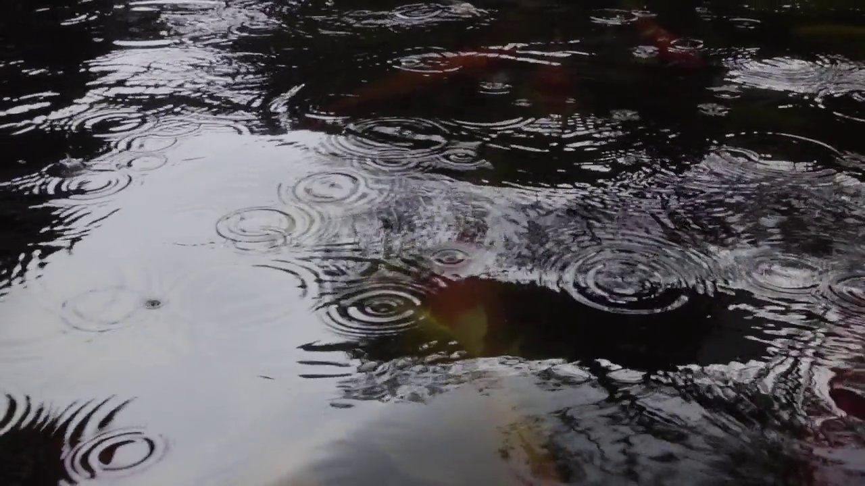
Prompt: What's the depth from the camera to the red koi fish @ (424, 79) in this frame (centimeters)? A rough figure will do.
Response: 274 centimeters

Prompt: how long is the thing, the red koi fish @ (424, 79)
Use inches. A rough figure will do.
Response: 18 inches

